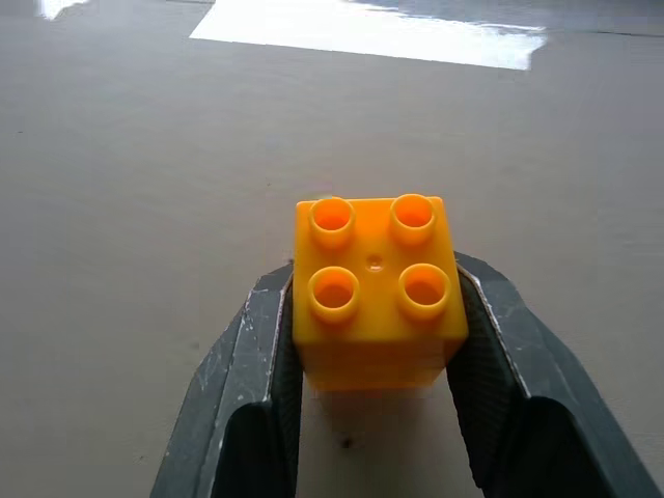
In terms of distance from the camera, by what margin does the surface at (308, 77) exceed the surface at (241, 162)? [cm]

Just about 2.9 centimetres.

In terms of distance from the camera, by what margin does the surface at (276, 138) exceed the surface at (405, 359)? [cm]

Just about 7.3 centimetres.

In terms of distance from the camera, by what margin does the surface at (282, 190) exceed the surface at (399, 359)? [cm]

Just about 5.9 centimetres.

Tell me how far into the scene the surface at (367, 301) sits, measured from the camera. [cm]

About 7.3 centimetres.

